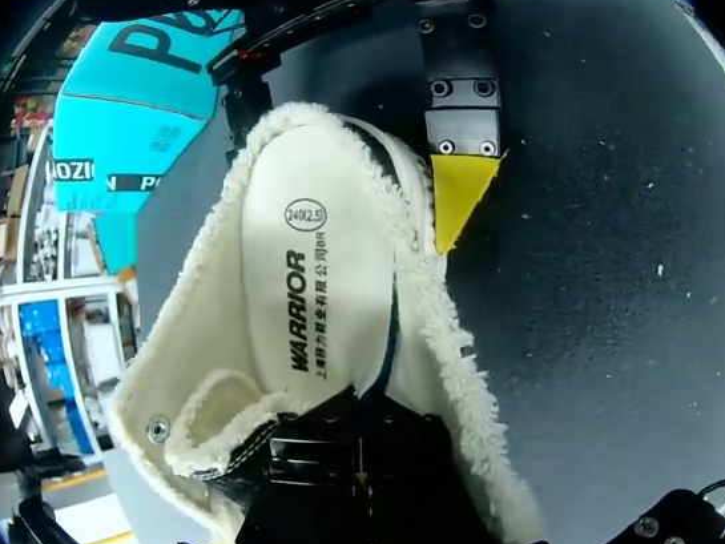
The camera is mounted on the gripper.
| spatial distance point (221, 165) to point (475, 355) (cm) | 20.9 |
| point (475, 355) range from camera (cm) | 9.5 |
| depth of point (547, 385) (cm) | 8.0 |
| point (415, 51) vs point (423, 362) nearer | point (423, 362) |
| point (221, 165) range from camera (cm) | 18.7 |
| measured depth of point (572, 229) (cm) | 7.5 |
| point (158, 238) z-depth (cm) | 26.7 |
